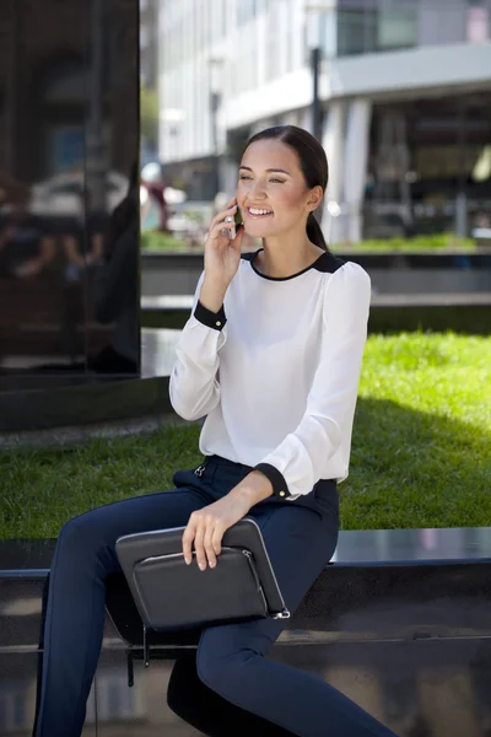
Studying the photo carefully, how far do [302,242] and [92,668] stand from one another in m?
1.24

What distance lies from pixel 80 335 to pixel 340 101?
30436 millimetres

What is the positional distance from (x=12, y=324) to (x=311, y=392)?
3.86m

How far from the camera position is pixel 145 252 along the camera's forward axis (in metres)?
19.5

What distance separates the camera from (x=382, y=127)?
39219 millimetres

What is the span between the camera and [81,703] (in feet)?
10.2

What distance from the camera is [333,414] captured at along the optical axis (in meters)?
3.28

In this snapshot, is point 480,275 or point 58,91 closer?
point 58,91

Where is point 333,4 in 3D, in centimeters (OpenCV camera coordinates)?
(214, -886, 3225)

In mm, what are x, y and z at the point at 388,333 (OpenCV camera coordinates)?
(1230, -301, 11391)

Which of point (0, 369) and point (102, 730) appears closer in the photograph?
point (102, 730)

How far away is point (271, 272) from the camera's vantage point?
11.7ft

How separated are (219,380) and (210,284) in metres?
0.27

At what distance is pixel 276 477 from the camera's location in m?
3.16

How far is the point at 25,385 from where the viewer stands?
6.93 meters

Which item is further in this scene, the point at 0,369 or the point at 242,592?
the point at 0,369

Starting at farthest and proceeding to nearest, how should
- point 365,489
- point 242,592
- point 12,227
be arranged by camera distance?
point 12,227 > point 365,489 > point 242,592

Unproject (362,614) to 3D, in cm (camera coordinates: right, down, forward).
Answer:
(32, 67, 358)

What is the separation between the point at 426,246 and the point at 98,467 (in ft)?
64.0

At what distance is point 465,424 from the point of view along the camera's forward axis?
6730 mm

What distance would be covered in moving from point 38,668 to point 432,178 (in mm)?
37862

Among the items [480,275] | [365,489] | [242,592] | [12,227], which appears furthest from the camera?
[480,275]

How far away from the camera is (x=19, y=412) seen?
21.0 feet
